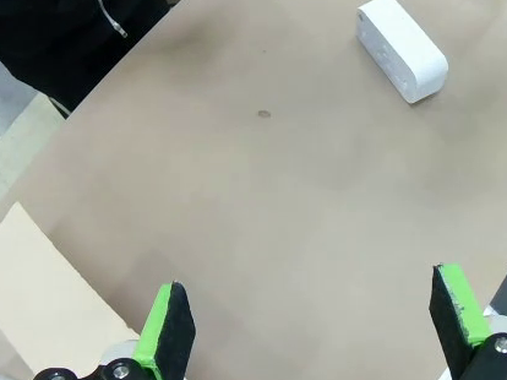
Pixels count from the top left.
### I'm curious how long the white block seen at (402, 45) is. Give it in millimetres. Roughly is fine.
141 mm.

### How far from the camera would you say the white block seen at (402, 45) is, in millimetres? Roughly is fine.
500 mm.

